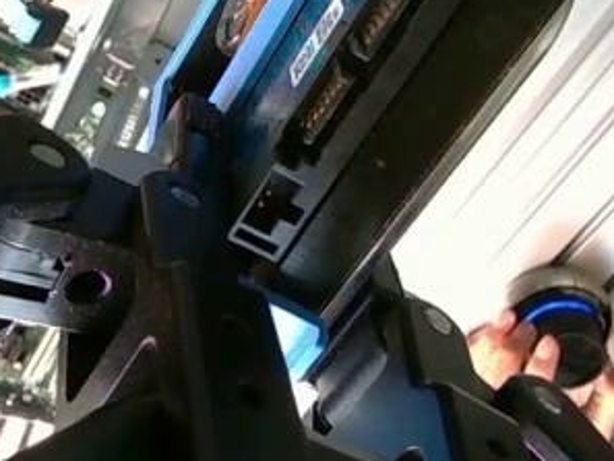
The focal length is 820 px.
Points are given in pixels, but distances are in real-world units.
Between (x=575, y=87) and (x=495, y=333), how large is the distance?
15.7 cm

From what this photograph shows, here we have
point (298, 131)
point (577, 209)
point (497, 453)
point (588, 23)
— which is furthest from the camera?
point (577, 209)

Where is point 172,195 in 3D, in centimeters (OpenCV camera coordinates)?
(-1.9, -0.5, 11.5)

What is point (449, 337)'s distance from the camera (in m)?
0.129

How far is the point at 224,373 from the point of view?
83 mm

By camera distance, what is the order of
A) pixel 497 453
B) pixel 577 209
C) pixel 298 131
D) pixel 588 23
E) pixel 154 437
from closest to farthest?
pixel 154 437 < pixel 497 453 < pixel 298 131 < pixel 588 23 < pixel 577 209

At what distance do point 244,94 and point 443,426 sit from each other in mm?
70

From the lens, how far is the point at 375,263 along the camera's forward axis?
0.129 metres

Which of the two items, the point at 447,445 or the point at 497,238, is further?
the point at 497,238

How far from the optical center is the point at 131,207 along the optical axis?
0.374ft

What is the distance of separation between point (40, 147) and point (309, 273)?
0.045 metres

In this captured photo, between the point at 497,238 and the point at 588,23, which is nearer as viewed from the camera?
the point at 588,23

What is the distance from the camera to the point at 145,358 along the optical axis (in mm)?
90

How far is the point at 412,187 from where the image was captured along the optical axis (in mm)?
120

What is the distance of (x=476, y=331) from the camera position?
1.855 ft

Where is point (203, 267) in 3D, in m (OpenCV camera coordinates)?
(-0.013, 0.005, 0.100)

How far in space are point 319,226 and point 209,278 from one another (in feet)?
0.101

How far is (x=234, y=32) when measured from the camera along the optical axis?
167mm

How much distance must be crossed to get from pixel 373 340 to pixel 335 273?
0.45 inches

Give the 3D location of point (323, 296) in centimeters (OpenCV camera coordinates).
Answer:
(0.2, 1.0, 12.9)

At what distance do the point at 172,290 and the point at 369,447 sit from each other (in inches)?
1.59

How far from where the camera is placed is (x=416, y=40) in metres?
0.110
